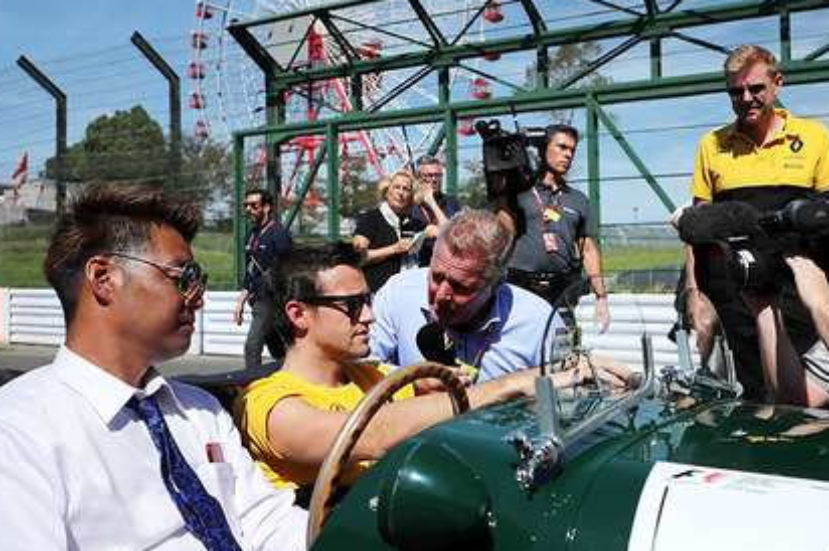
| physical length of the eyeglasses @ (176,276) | 0.18 m. |
